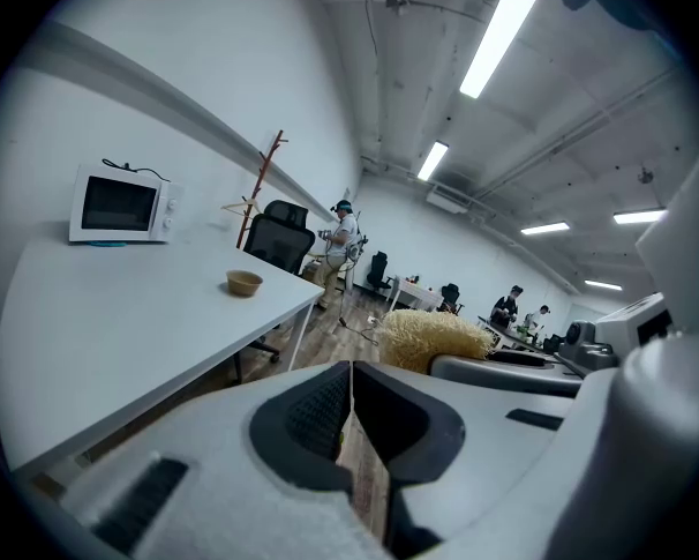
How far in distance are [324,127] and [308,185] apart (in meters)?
0.792

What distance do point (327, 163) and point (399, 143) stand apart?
1.603 metres

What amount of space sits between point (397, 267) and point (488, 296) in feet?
9.053

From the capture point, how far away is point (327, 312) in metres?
2.477

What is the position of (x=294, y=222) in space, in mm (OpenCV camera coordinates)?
(-409, -431, 1229)

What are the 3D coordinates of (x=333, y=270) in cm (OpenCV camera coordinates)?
(-20.9, -12.4, 231.5)

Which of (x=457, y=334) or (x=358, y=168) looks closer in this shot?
(x=457, y=334)

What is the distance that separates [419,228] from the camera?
421.8 cm

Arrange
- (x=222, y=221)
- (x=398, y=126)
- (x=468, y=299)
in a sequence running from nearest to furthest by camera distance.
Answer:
(x=222, y=221) < (x=398, y=126) < (x=468, y=299)

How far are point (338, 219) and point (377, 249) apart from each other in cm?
127.9

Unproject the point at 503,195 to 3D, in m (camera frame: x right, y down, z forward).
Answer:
(3.289, -1.793, 2.775)

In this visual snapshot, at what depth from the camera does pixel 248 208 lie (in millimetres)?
1268

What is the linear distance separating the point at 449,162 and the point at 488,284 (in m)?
3.353

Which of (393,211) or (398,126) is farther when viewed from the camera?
(393,211)

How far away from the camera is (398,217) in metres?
4.273

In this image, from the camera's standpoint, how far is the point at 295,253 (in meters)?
1.189

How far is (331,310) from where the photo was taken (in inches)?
102.77

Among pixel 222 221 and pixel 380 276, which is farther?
pixel 380 276

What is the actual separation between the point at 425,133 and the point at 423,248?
2673 mm

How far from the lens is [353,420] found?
0.979 m

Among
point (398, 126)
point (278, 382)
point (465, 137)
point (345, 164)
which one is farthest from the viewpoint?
point (345, 164)

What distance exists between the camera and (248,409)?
0.165 ft

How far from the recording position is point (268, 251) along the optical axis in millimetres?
1190
